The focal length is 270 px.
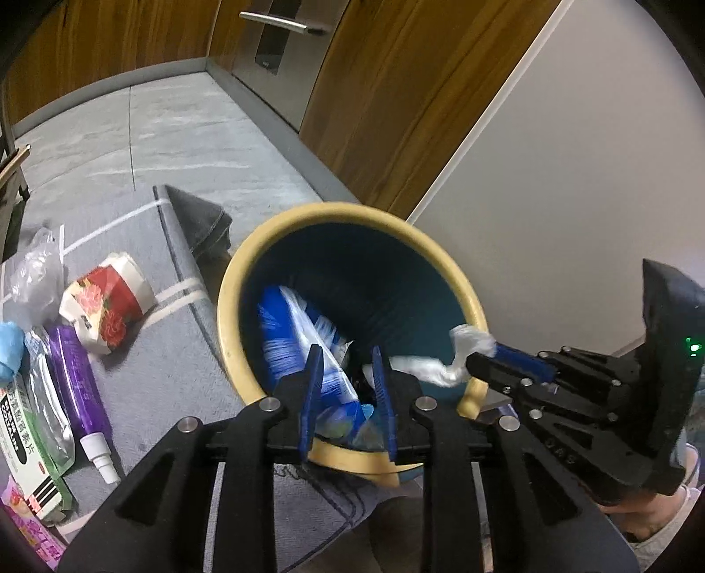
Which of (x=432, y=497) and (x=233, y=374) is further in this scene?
(x=233, y=374)

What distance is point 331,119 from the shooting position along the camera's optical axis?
1.692 ft

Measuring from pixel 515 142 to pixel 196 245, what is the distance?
0.408m

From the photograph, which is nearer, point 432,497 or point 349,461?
point 432,497

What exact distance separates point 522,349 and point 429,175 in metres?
0.306

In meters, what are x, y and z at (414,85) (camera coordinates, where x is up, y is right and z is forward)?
(0.336, 0.108, 0.346)

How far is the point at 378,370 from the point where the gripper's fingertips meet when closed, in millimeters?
33

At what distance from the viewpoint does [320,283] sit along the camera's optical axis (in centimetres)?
35.4

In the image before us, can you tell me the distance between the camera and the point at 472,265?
1.004 feet

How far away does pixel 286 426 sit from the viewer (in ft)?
0.230

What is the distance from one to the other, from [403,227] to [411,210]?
0.197 metres

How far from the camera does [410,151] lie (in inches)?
16.39

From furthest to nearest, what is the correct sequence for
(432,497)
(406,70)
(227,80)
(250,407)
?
(227,80), (406,70), (250,407), (432,497)

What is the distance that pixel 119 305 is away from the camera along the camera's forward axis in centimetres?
15.0

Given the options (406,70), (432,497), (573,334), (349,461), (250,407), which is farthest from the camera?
(406,70)

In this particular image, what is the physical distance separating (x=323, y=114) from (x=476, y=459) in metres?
0.652

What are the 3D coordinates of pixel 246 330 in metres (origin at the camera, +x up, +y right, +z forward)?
(-0.031, -0.077, 0.192)

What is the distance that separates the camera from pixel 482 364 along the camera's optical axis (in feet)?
0.512

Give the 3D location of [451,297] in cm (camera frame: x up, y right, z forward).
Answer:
(-1.0, 11.6, 29.2)

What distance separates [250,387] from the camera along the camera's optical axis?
156mm

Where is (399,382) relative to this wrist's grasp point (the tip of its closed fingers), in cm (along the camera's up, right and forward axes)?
(0.1, 1.8, -3.8)

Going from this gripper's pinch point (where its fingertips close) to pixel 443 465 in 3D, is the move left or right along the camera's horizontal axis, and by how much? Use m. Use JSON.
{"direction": "right", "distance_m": 0.023}

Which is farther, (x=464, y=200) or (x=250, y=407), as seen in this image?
(x=464, y=200)

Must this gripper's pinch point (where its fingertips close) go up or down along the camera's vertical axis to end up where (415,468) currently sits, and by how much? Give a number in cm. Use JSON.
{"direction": "down", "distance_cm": 9.7}

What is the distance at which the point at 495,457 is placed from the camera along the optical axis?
0.058m

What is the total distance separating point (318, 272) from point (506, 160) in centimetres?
25.5

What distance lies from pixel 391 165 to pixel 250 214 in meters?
0.325
